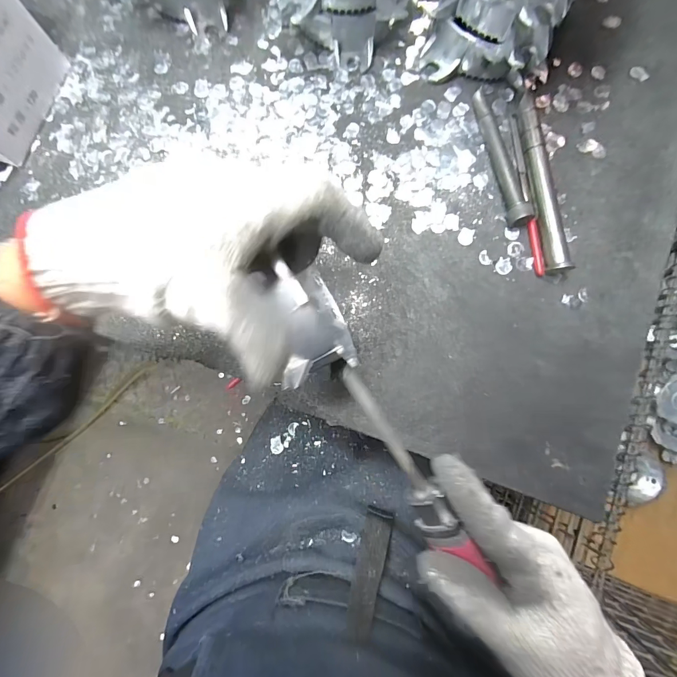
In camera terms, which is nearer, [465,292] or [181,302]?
[181,302]

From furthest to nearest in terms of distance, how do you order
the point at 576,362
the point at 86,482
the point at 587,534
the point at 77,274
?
the point at 86,482, the point at 587,534, the point at 576,362, the point at 77,274

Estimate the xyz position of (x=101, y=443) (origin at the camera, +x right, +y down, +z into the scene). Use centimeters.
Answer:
(-71.3, 31.6, 110.6)

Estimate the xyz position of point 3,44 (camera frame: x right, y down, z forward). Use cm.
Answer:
(-30.6, -26.8, 33.6)

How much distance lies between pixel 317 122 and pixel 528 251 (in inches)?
10.17

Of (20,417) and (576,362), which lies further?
(576,362)

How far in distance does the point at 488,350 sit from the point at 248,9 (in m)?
0.459

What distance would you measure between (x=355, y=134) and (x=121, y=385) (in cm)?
106.9

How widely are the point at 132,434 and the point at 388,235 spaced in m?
1.074

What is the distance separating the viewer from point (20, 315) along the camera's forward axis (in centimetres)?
17.4

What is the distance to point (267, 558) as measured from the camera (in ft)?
1.199

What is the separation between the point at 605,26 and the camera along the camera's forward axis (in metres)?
0.413

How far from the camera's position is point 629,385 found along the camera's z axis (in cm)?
34.4

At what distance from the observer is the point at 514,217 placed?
359mm

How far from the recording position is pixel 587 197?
380 millimetres

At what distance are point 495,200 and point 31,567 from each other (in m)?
1.492

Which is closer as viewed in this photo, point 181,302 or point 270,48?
point 181,302

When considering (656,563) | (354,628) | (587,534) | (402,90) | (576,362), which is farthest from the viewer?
(656,563)

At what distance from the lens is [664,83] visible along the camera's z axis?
0.396m

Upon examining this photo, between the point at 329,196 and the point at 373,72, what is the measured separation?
1.002 feet

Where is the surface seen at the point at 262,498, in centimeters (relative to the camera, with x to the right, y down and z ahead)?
(-7.9, 16.6, 38.1)

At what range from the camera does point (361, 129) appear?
0.391 m

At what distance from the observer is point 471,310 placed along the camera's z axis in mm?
361
